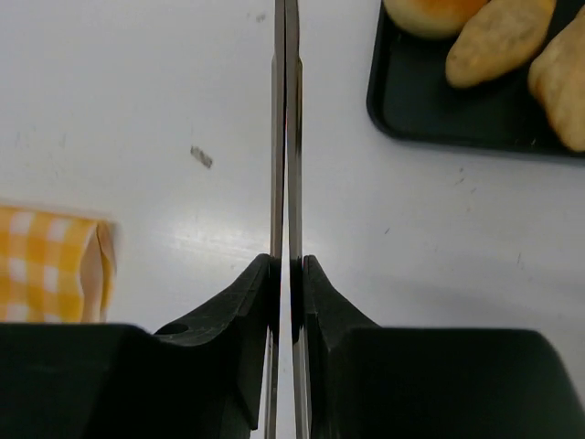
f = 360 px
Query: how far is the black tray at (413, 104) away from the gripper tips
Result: 26.4 cm
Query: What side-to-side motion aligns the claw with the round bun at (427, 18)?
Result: 11.9 cm to the right
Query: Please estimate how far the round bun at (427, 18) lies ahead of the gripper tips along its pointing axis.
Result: 26.4 cm
